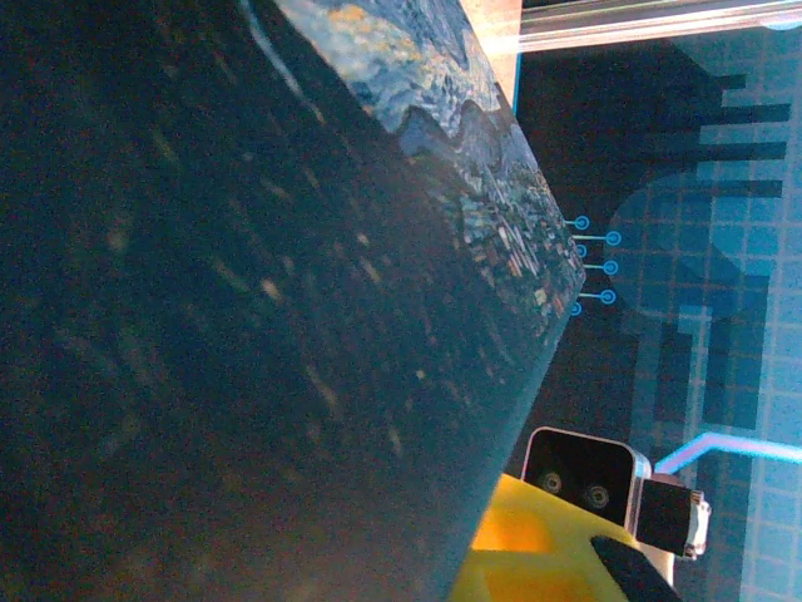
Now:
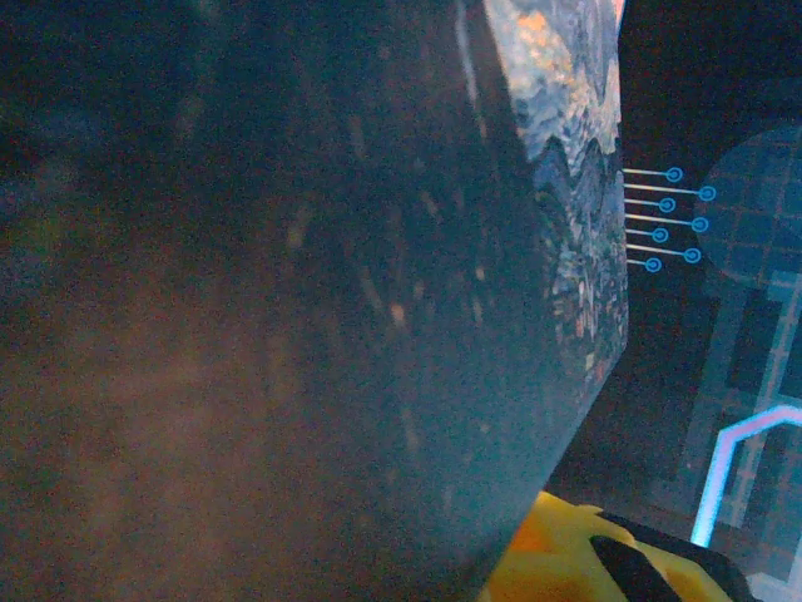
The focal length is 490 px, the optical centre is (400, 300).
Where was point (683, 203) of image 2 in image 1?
[593, 249]
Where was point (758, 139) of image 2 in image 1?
[649, 187]
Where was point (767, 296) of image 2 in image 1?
[678, 329]
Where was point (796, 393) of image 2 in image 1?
[717, 420]
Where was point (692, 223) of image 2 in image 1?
[603, 267]
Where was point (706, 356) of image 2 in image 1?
[633, 392]
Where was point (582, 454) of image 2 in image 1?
hidden
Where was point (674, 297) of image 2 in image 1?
[597, 338]
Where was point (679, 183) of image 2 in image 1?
[587, 230]
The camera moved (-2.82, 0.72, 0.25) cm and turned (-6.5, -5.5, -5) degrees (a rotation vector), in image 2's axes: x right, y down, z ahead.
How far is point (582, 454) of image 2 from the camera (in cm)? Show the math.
Match in image 1: hidden, so can't triangulate
Depth by eye ~ 63.9 cm
